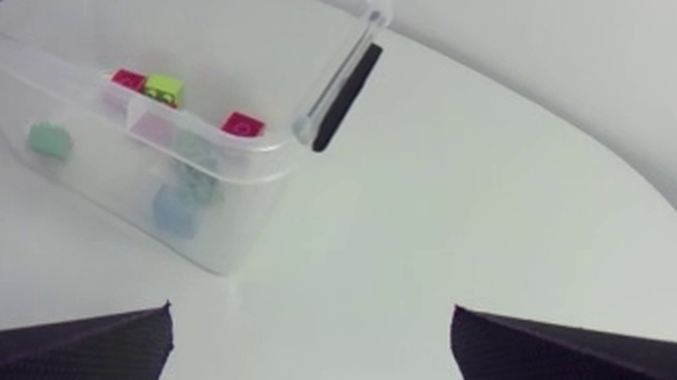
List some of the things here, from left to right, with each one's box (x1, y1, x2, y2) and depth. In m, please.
green block: [26, 123, 72, 161], 0.285 m
green block: [143, 74, 185, 109], 0.387 m
light blue cube: [153, 185, 199, 239], 0.276 m
green block: [173, 133, 219, 205], 0.227 m
red cube: [221, 113, 265, 139], 0.392 m
black plastic object: [313, 44, 382, 153], 0.236 m

